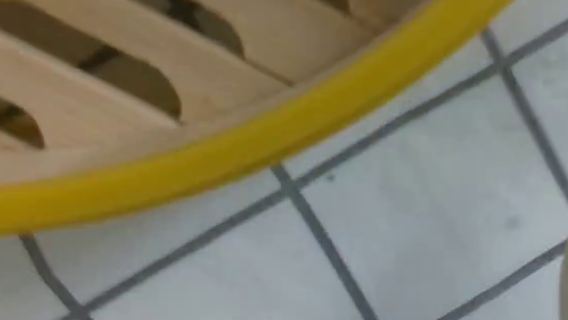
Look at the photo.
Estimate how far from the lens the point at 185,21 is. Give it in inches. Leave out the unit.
6.1

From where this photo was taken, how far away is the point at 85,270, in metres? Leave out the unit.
0.194

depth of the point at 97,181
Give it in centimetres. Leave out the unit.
12.2

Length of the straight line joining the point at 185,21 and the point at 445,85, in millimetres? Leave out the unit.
54

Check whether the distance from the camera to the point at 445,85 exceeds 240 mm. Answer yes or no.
No

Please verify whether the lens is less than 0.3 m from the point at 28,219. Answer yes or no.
Yes

